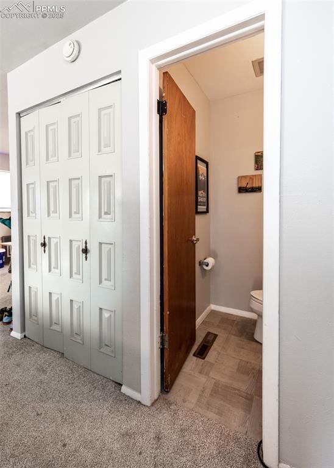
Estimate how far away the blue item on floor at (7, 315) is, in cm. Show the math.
Edges: (7, 307), (7, 324)
True span: about 18.2 cm
Span in the image = 324 - 307 = 17 px
Focal length: about 220 px
Distance from the camera = focal length * true span / span in the image = 220 * 18.2 / 17 = 235.5 cm
